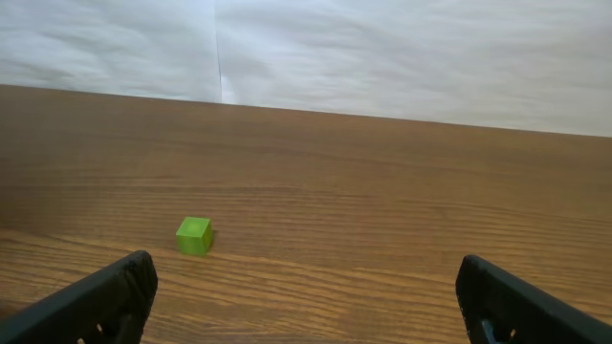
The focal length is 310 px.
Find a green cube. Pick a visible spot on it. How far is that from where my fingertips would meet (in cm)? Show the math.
Where the fingertips would meet: at (305, 271), depth ≈ 9.9 cm
Green cube: at (193, 235), depth ≈ 30.7 cm
Forward = object depth − fingertip depth = 30.7 − 9.9 = 20.8 cm
Right of the fingertips ≈ -10.9 cm
Down from the fingertips ≈ 2.9 cm
Straight-line distance = √(forward² + right² + down²) = √(20.8² + (-10.9)² + 2.9²) = 23.7 cm
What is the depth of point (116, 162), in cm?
44.7
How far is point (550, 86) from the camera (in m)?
0.562
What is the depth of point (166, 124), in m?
0.553
